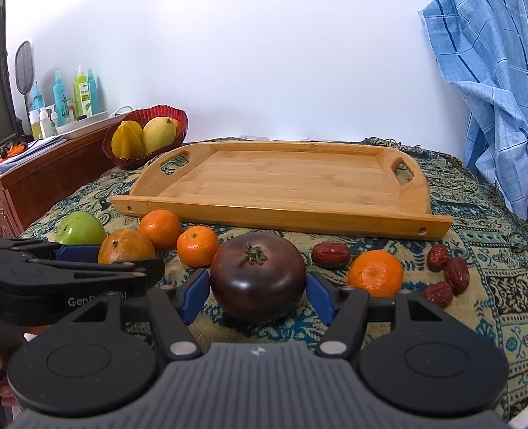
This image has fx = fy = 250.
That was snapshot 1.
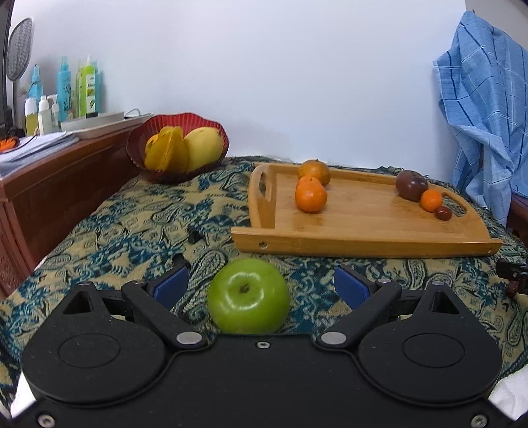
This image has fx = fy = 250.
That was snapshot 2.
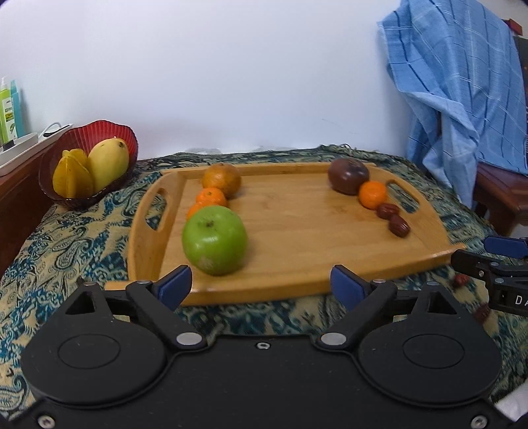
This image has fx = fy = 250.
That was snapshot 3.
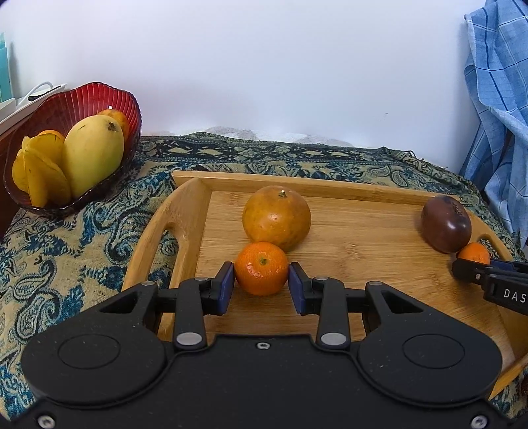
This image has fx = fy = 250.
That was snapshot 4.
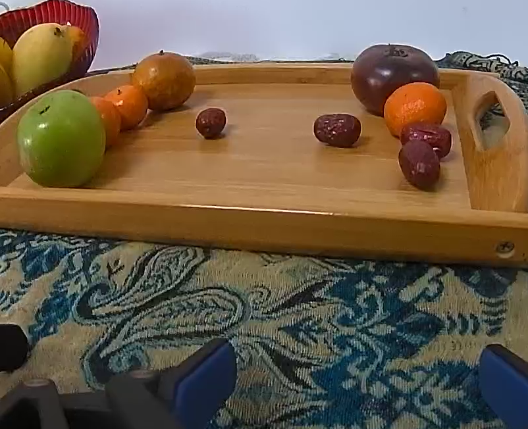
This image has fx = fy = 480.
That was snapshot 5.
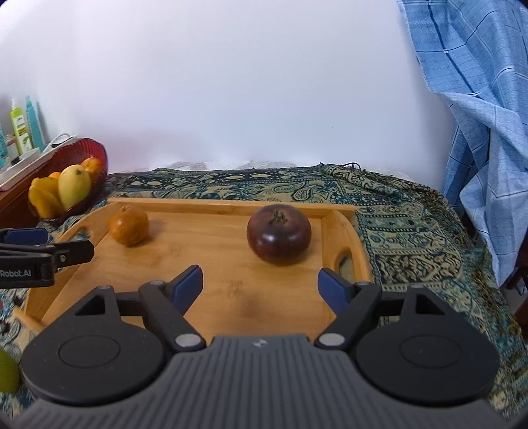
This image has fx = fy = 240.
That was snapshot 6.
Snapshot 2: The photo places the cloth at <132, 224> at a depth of 292 mm.
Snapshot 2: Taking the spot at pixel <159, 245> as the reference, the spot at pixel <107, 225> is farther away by 45 mm.
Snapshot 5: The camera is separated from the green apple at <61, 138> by 262 mm.
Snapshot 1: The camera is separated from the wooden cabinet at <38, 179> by 377 mm.
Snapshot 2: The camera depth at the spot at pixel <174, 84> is 613 mm.
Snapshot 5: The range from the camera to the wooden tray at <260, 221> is 214 mm.
